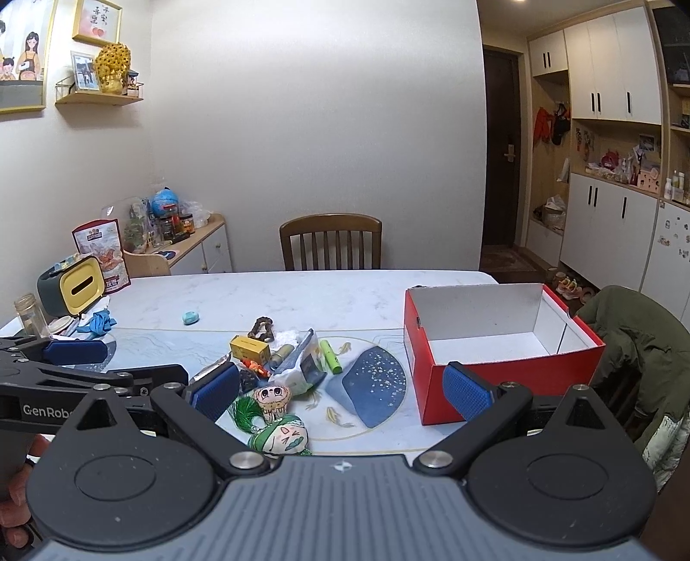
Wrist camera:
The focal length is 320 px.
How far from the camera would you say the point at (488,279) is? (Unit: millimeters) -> ~808 mm.
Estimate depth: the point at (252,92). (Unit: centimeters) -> ~124.2 cm.
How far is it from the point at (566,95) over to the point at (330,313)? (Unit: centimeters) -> ~322.8 cm.
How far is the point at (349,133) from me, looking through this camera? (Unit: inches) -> ~52.4 in.
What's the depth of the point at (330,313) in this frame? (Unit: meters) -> ~0.694 m.
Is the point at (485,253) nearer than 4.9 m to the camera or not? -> Yes.
